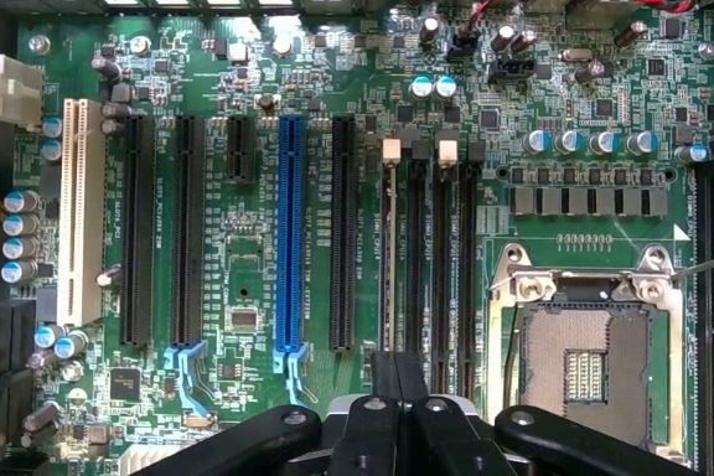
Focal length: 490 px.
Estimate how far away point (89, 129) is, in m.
0.18
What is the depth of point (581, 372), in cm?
19.0
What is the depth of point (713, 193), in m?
0.19
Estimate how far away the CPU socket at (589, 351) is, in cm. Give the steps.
Physical span: about 7.7 cm
Edge pixels: (487, 351), (682, 352)
Span in pixels = sqrt((682 - 487)^2 + (352 - 351)^2) = 195 px
Distance = focal length * physical span / span in pixels = 490 * 7.7 / 195 = 19.3 cm
